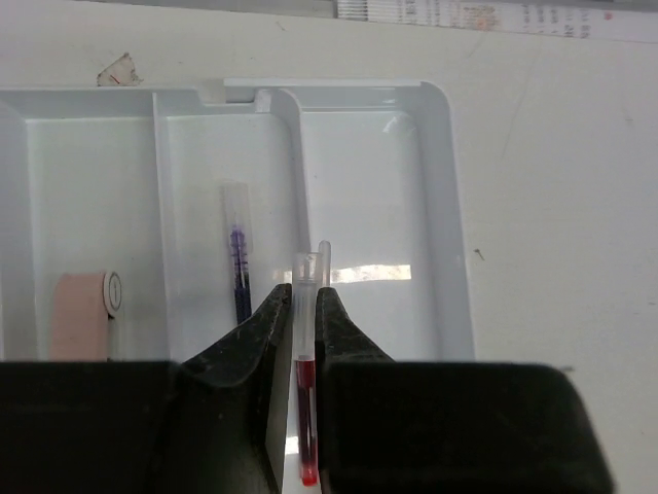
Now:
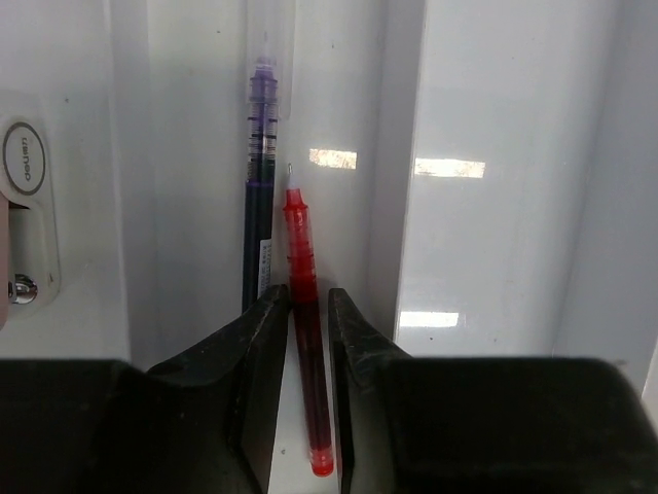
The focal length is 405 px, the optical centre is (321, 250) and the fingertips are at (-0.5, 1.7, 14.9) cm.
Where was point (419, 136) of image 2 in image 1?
[314, 244]
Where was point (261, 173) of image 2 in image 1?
[242, 283]
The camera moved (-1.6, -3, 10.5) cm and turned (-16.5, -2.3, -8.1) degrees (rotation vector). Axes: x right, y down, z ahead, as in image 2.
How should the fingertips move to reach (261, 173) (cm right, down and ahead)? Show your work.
In image 1: (242, 283)
Lens distortion: small
Without the rotation = (242, 283) rotated by (16.5, 2.3, 8.1) degrees = (262, 155)
Disparity in y = 155 - 173 = -18 px
Pixels from centre = 155 - 250 = -95 px
Depth = (focal length * move down - pixels from centre * move ahead) / disparity = (405 * (-3) - (-95) * 10.5) / (-18) = (-1215 - (-997.5)) / (-18) = -217.5 / (-18) = 12.1 cm
Right of the camera = (x - centre x) * depth / focal length = (261 - 321) * 12.1 / 405 = -1.8 cm
Down from the camera = (y - centre y) * depth / focal length = (173 - 250) * 12.1 / 405 = -2.3 cm
From the fingertips = (right, down, depth) - fingertips = (-1.8, -2.3, 12.1) - (-0.5, 1.7, 14.9) = (-1.3, -4.0, -2.8) cm
Is that point where the fingertips would close? no
